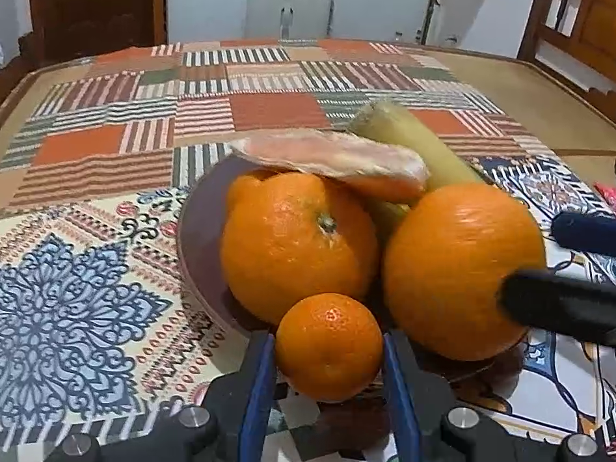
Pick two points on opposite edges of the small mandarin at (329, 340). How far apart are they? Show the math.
True span: about 3.4 cm
Endpoints: (329, 293), (329, 403)
Span in pixels = 403 - 293 = 110 px
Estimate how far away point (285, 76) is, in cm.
90.3
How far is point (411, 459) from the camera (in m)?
0.071
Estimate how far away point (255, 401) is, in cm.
8.6
